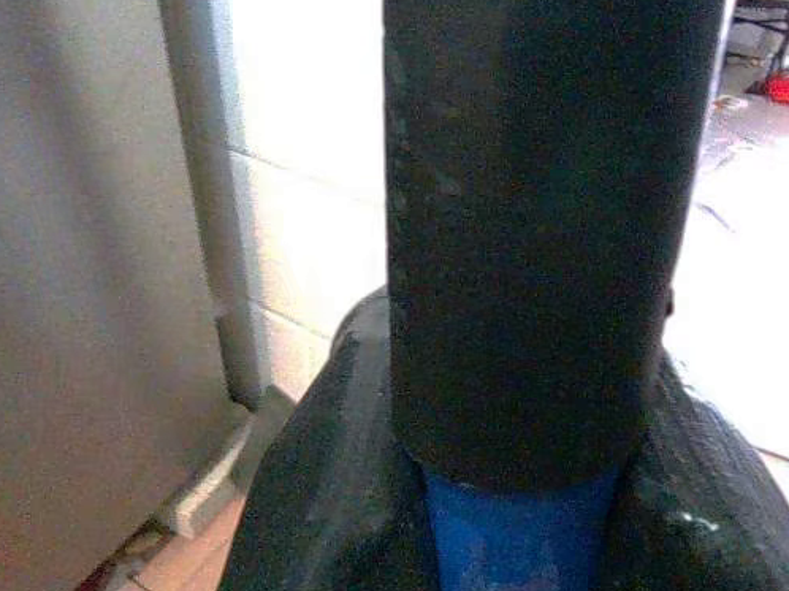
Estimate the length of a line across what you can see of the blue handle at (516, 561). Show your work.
Physical size ≈ 1.7 cm
Edges: (440, 562), (597, 561)
Apparent size = √((597 − 440)² + (562 − 561)²) = 157 px
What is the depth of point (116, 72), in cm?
57.1
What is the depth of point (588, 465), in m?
0.060
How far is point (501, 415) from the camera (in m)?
0.057
